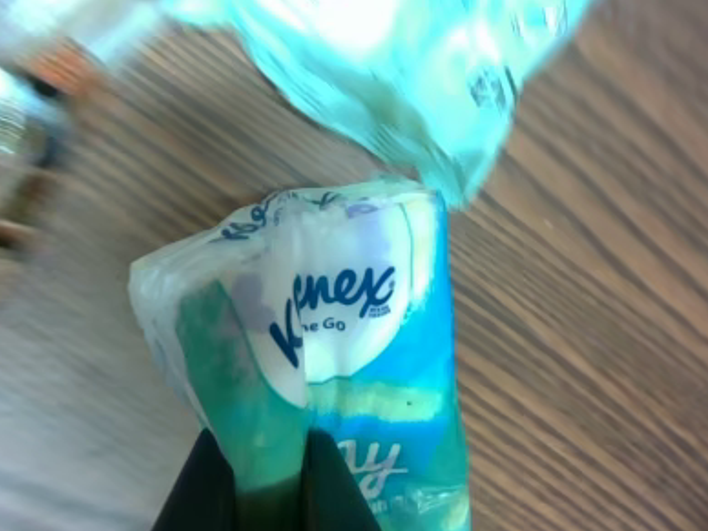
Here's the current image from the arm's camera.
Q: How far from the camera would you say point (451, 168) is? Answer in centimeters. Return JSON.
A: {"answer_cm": 13.5}
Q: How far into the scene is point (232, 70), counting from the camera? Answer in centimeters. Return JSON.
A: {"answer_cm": 13.5}
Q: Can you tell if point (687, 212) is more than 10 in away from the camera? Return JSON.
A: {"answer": false}
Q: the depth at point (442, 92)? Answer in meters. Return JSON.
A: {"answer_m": 0.124}
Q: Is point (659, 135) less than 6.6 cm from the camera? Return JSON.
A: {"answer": false}
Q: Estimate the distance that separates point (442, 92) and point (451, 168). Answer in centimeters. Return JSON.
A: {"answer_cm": 1.8}
